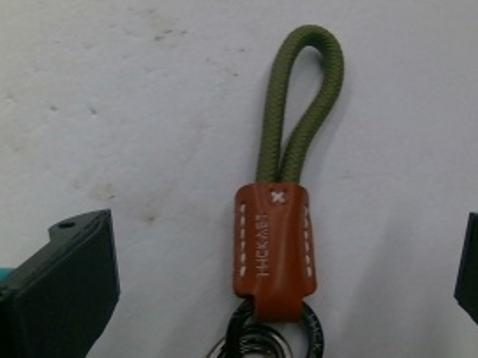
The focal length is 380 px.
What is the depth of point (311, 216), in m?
0.126
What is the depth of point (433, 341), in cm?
11.5
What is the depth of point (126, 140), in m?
0.132
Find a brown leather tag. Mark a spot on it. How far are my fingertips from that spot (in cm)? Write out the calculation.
Where the fingertips would meet: at (281, 233), depth ~ 11.4 cm
Brown leather tag: at (272, 247), depth ~ 10.7 cm
Ahead = object depth - fingertip depth = 10.7 - 11.4 = -0.7 cm
Right of the fingertips ~ -0.3 cm
Down from the fingertips ~ 0.4 cm
Straight-line distance = sqrt(ahead**2 + right**2 + down**2) = sqrt((-0.7)**2 + (-0.3)**2 + 0.4**2) = 0.9 cm
